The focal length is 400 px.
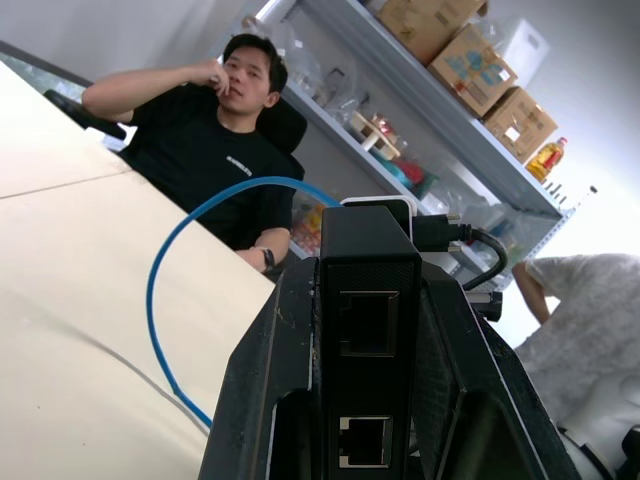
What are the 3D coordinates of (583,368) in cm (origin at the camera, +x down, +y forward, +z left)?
(30.6, 93.9, -63.2)

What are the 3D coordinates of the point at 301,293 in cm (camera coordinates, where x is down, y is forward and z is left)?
(1.0, 7.6, 0.4)

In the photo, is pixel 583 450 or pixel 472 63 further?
pixel 472 63

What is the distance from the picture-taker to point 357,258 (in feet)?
0.260

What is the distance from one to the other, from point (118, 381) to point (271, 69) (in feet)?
3.360

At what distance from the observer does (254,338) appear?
0.070m

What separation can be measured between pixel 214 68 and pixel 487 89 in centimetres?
95.1

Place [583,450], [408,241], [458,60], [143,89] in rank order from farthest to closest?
[458,60]
[143,89]
[583,450]
[408,241]

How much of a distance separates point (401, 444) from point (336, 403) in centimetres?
1.8

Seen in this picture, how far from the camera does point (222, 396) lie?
61 mm

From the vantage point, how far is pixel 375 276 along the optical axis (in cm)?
7.9

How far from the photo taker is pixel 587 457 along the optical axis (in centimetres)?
27.5

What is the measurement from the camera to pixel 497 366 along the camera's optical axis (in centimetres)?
6.1

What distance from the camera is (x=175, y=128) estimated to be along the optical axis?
103.1 cm

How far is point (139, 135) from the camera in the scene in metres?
1.032

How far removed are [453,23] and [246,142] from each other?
866mm

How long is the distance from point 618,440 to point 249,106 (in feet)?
3.454

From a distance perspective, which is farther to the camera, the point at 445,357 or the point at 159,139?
the point at 159,139

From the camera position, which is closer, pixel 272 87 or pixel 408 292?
pixel 408 292

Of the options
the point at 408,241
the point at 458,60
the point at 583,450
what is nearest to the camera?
the point at 408,241

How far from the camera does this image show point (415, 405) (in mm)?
81

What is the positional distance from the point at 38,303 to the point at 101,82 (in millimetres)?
842

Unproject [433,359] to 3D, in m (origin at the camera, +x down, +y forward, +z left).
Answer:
(0.020, 0.067, -0.019)
